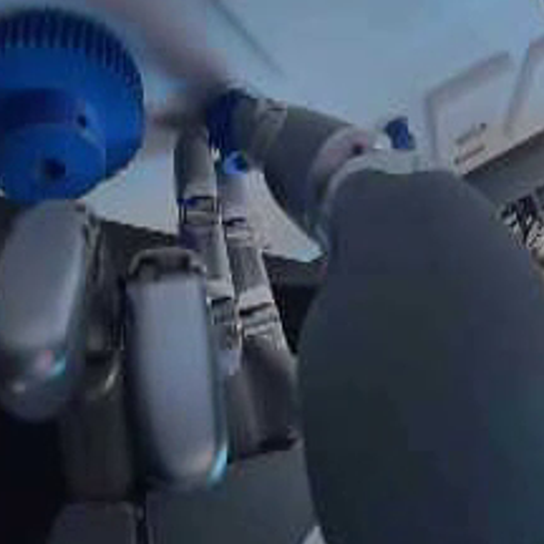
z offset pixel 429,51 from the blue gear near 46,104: 5.1 centimeters
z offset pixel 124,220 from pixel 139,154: 3.9 centimeters
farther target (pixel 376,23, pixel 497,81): Pixel 497,81
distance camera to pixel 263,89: 12.9 centimeters
